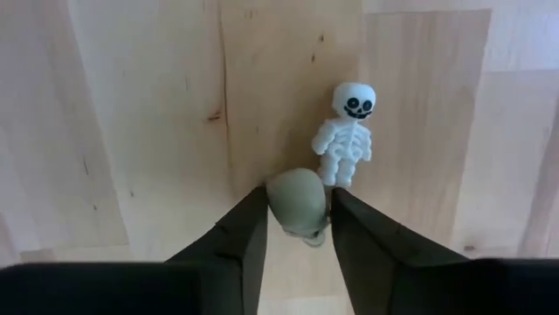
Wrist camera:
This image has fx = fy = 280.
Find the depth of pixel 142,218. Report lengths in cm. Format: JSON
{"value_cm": 11.0}

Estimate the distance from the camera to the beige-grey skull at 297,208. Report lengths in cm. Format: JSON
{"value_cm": 9.3}

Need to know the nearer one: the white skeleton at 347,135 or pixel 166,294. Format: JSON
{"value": "pixel 166,294"}

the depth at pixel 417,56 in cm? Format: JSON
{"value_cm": 9.5}

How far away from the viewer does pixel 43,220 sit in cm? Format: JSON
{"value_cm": 10.8}

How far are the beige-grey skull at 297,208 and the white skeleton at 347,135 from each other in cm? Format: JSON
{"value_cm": 2.9}

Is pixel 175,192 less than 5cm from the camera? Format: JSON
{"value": false}

